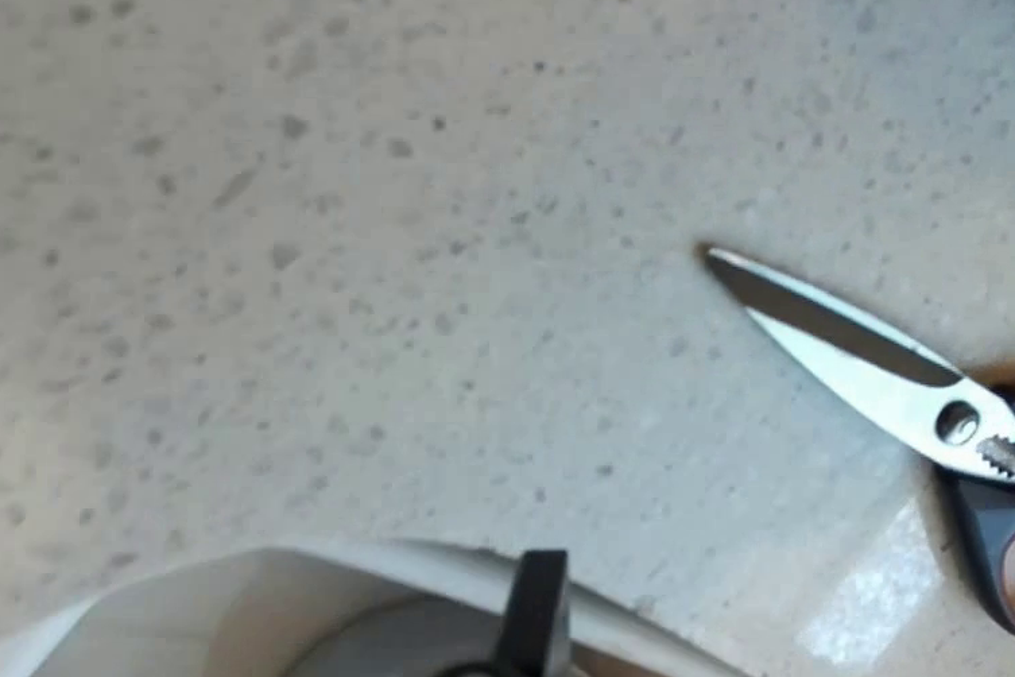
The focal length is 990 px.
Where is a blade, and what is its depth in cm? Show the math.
Location: (871, 363)
Edges: (846, 401), (896, 329)
Apparent size = √((896 - 846)² + (401 - 329)²) = 88 px
Actual size ≈ 2.1 cm
Distance = focal length × actual size / apparent size = 990 × 2.1 / 88 = 23.6 cm
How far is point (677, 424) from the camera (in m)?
0.225
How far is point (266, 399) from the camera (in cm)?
17.5
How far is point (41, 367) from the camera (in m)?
0.155
